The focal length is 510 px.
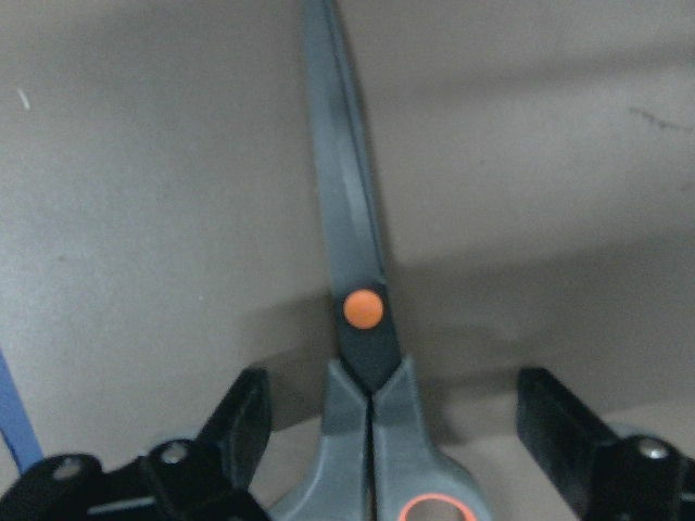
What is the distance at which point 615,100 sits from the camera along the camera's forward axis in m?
0.12

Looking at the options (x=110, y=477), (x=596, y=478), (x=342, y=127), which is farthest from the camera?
(x=342, y=127)

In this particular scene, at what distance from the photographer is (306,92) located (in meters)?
0.13

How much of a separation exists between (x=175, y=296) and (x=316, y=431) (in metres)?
0.06

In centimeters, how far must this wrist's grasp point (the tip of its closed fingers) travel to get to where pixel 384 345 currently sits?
3.0

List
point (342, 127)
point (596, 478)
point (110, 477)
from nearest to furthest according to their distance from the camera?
point (596, 478) → point (110, 477) → point (342, 127)

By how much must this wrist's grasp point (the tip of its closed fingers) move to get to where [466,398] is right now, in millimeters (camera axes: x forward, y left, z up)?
(-16, -20, -1)

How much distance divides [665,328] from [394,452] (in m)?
0.08

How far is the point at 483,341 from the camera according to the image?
5.48 inches

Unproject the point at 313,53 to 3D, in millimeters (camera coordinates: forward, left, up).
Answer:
(123, 10, 50)

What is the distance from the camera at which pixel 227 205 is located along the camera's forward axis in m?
0.13

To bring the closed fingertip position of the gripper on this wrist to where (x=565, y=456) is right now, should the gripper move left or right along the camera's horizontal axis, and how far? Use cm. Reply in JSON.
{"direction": "right", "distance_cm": 3.6}

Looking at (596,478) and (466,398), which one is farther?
(466,398)

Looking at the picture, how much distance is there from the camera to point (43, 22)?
0.12m

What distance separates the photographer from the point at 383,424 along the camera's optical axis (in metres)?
0.13

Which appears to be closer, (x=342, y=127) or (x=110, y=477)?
(x=110, y=477)

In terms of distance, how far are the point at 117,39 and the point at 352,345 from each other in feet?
0.32

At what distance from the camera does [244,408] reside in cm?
12.6

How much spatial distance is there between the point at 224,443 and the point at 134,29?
0.328 ft

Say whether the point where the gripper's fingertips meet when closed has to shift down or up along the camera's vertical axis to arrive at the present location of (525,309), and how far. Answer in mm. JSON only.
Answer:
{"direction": "up", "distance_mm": 25}

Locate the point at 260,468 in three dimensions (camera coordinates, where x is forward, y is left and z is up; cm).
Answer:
(14.9, 2.8, -6.1)

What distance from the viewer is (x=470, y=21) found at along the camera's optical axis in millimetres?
121

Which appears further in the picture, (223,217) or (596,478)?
(223,217)

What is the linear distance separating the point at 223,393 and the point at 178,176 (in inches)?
2.41

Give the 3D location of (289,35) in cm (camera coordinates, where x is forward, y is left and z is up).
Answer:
(12.3, 1.6, 5.4)

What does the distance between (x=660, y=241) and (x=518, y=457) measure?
7.2 cm

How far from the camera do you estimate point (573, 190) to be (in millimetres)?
130
